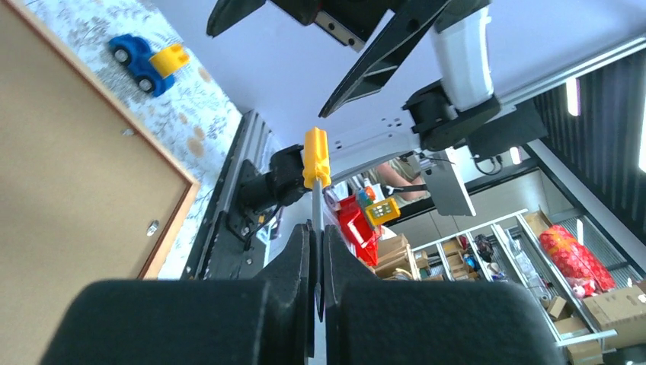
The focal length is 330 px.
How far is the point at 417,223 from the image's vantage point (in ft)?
17.07

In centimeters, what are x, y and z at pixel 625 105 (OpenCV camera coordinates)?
(289.5, -77.8, 312.4)

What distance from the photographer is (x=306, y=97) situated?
33.44 inches

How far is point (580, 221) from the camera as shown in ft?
13.72

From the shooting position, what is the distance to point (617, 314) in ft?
10.58

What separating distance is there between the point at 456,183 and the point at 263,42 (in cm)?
81.0

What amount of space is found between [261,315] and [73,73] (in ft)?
1.60

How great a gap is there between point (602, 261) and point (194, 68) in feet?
15.88

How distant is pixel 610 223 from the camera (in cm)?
382.0

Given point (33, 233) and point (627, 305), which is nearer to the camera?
point (33, 233)

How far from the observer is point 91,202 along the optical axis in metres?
0.34

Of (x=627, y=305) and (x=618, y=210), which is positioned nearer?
(x=627, y=305)

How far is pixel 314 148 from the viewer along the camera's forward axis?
204 mm

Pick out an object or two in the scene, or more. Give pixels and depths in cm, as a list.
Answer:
- handle (316, 157): 19.7 cm

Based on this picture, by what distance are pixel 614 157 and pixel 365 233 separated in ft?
12.57

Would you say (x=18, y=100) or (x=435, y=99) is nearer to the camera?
(x=18, y=100)

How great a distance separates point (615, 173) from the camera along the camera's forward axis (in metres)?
3.61

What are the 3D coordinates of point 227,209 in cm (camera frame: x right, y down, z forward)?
(-16.5, 4.0, 55.7)
